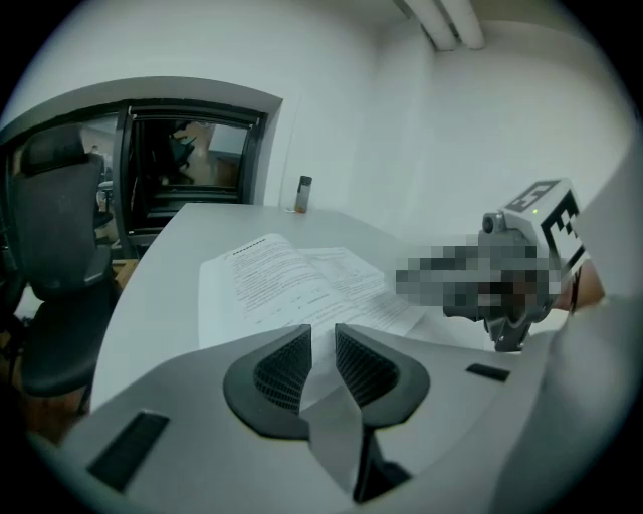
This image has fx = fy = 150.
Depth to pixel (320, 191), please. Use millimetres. 982 millimeters.
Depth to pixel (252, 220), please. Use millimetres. 511 millimeters.
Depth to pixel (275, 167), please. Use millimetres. 742 millimeters.
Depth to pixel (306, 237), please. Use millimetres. 460 millimeters.
